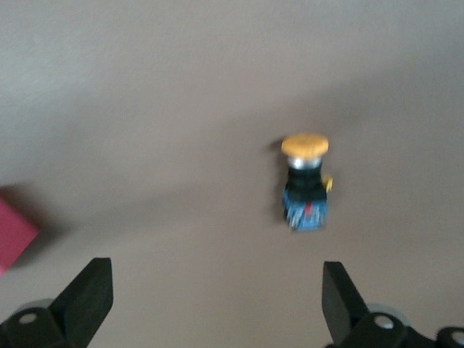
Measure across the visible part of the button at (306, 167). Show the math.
Real size ~ 8.5 cm
Edges: (306, 133), (308, 229)
Apparent size = sqrt((308 - 306)**2 + (229 - 133)**2) = 96 px
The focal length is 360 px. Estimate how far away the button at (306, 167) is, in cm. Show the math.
Distance = focal length * real size / apparent size = 360 * 8.5 / 96 = 31.9 cm
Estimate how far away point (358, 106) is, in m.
0.318
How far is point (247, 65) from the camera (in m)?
0.298
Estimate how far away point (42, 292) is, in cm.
34.0
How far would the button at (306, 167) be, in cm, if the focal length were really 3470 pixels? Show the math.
Distance = focal length * real size / apparent size = 3470 * 8.5 / 96 = 307.2 cm
